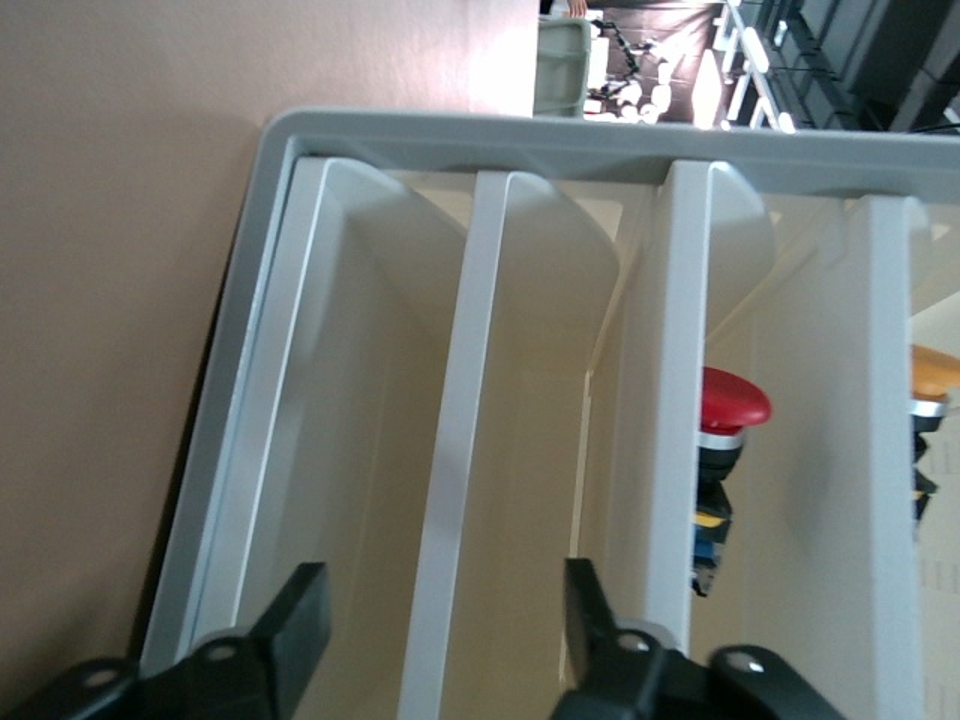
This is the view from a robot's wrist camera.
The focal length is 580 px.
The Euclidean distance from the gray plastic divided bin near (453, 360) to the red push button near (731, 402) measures 0.093 m.
